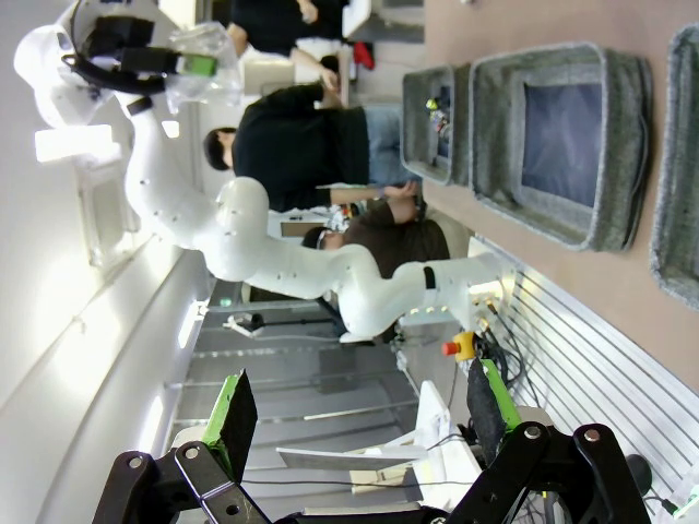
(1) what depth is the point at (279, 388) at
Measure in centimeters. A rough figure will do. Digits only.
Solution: 409
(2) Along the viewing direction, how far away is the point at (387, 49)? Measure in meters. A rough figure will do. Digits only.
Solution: 3.93
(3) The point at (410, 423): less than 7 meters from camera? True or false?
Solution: True.
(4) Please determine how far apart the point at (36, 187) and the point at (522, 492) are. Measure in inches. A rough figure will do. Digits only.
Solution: 96
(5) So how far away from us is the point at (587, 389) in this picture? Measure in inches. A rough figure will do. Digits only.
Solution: 24
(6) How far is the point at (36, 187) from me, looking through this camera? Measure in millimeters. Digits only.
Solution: 1682
